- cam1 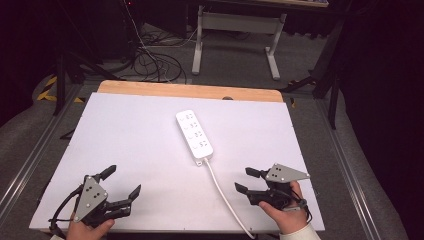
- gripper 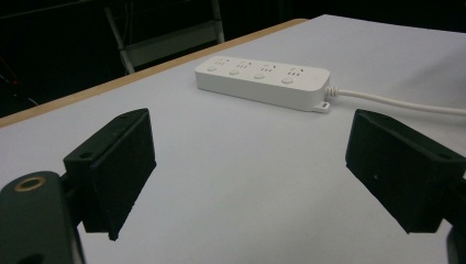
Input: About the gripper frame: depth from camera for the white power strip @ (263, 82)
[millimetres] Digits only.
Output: 323
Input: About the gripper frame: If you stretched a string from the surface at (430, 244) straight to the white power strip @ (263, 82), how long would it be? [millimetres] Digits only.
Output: 236
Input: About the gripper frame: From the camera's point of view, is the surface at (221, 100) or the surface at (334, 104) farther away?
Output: surface at (221, 100)
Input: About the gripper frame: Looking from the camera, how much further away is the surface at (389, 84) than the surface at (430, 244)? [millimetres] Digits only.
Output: 176
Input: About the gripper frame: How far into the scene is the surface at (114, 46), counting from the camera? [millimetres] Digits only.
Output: 1611
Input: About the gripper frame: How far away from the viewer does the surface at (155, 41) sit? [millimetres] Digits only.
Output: 1553
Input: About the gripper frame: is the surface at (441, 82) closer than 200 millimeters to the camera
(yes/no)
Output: no
